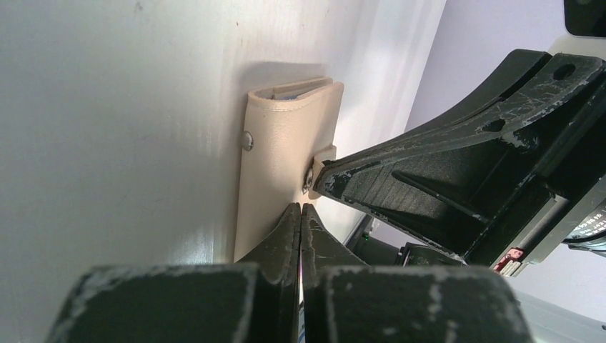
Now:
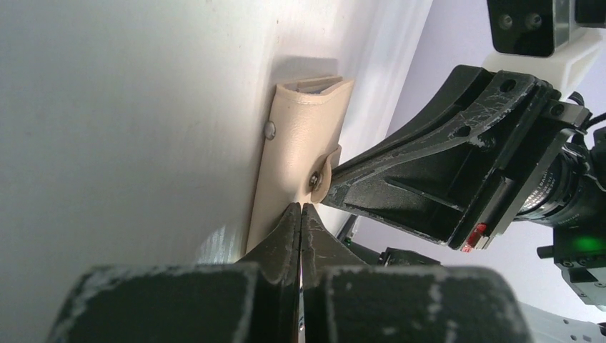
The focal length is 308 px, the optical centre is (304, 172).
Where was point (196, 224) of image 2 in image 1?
[165, 238]
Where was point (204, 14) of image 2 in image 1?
[136, 28]
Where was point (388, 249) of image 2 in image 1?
[408, 244]
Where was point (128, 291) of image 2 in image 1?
on the gripper
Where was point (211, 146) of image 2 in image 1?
[171, 160]
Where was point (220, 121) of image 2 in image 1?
[178, 134]
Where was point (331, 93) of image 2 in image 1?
[310, 98]
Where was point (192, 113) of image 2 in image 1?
[139, 129]
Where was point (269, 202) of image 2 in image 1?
[252, 210]
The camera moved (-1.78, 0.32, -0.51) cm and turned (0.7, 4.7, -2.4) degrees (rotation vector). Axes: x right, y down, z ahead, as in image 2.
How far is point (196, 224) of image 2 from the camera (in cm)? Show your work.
In image 1: (165, 238)
Lens distortion: small
Corrected for the turn = (165, 238) rotated by (-0.7, -4.7, 2.4) degrees = (130, 238)
Shift in x = 130 - 196 = -66 px
Pixels from centre = 130 - 304 = -174 px
Depth = (focal length * move right - pixels from centre * move ahead) / shift = (308 * (-1.78) - (-174) * (-0.51)) / (-66) = (-548.24 - 88.74) / (-66) = -636.98 / (-66) = 9.7 cm
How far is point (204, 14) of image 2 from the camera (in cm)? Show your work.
In image 1: (136, 28)
Lens distortion: small
Corrected for the turn = (136, 28) rotated by (-0.7, -4.7, 2.4) degrees = (109, 18)
Shift in x = 109 - 204 = -95 px
Pixels from centre = 109 - 304 = -195 px
Depth = (focal length * move right - pixels from centre * move ahead) / shift = (308 * (-1.78) - (-195) * (-0.51)) / (-95) = (-548.24 - 99.45) / (-95) = -647.69 / (-95) = 6.8 cm
